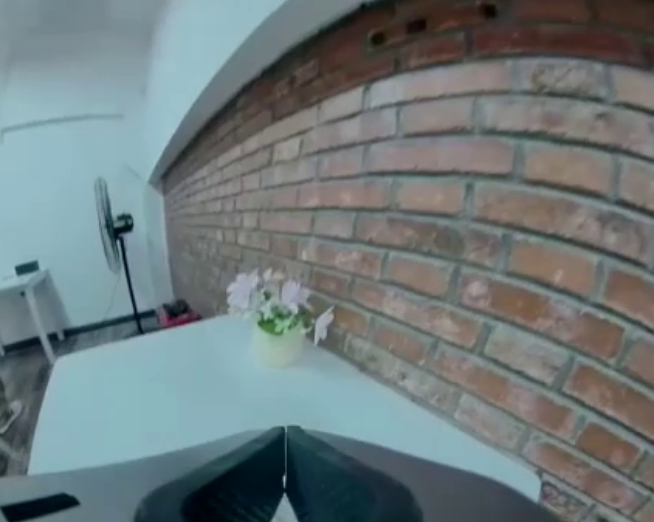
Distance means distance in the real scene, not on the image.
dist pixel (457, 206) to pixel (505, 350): 20.4 cm.
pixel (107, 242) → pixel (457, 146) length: 211.7 cm.
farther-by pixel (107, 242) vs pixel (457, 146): 105.5 cm.
